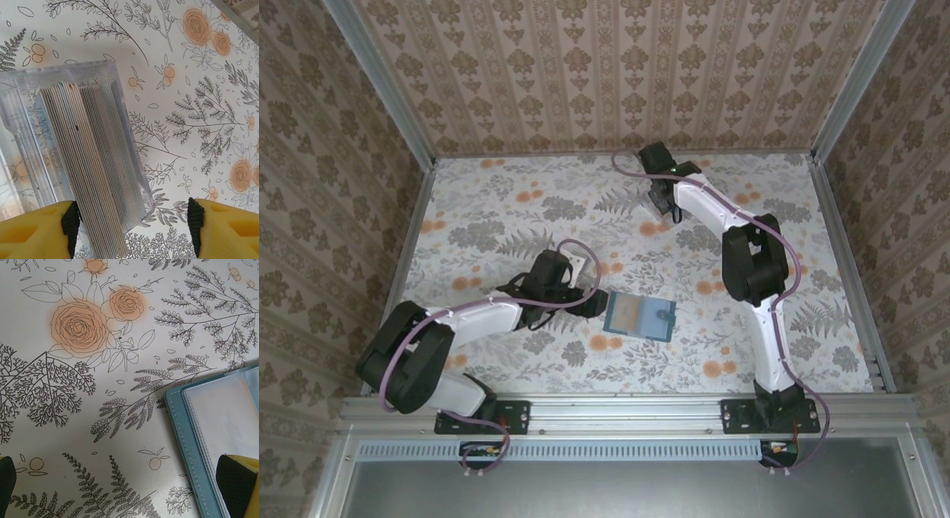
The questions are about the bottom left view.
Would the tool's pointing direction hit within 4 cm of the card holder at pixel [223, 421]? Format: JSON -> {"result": false}
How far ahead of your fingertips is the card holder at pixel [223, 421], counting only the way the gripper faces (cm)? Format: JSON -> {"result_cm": 5.2}
